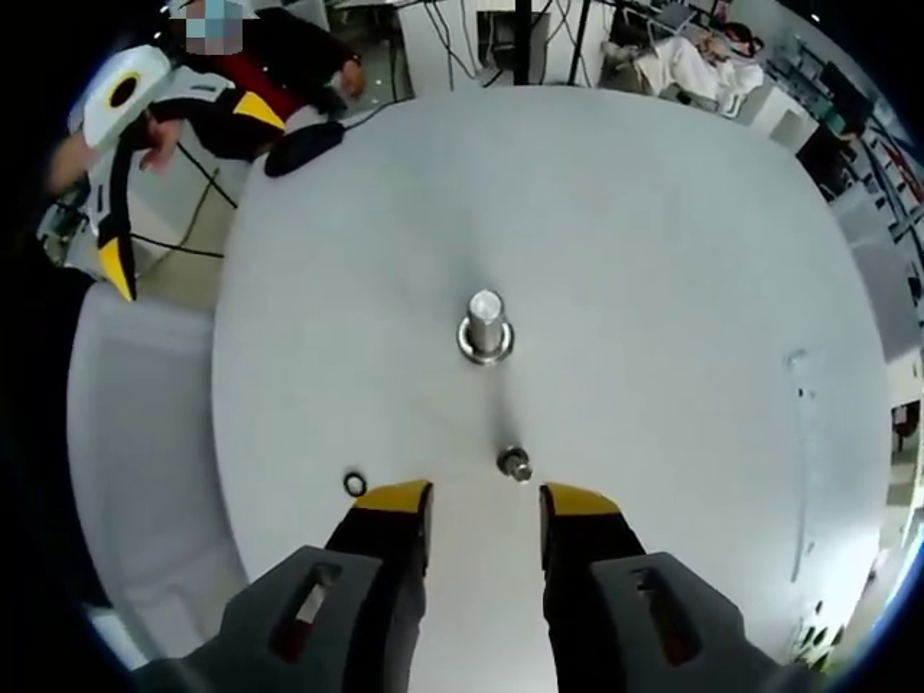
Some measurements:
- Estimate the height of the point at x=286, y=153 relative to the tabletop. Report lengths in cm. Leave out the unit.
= 2.5
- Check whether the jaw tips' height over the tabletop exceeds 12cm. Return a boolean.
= False.
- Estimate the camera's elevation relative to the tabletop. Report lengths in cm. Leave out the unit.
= 20.4
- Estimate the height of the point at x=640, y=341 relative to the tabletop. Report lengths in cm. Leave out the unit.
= 0.0
